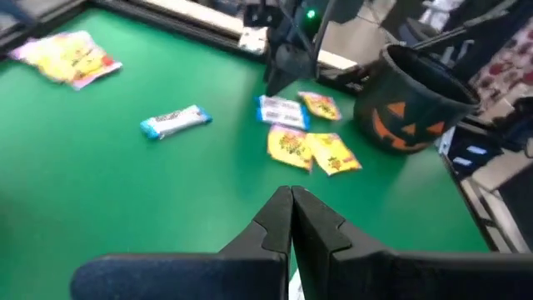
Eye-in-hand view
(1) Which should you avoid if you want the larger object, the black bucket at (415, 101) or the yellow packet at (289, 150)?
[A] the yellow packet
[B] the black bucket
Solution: [A] the yellow packet
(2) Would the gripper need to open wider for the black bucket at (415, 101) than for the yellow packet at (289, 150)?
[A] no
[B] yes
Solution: [B] yes
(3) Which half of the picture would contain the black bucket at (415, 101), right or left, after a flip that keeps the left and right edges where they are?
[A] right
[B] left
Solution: [A] right
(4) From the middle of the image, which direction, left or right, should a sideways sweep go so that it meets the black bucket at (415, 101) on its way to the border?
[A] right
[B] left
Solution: [A] right
